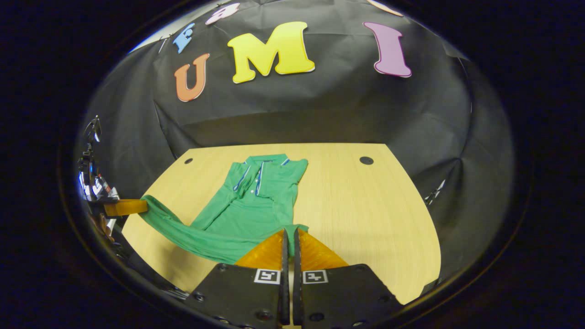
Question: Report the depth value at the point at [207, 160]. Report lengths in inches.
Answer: I'd estimate 24.3 in.

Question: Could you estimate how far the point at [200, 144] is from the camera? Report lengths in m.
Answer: Estimated at 0.742 m.

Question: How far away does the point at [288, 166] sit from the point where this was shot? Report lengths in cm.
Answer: 50.8 cm or so.

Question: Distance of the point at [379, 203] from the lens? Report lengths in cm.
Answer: About 34.3 cm.

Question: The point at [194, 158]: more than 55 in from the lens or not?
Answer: nope

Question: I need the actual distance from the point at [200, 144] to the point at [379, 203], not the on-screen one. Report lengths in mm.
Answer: approx 931 mm

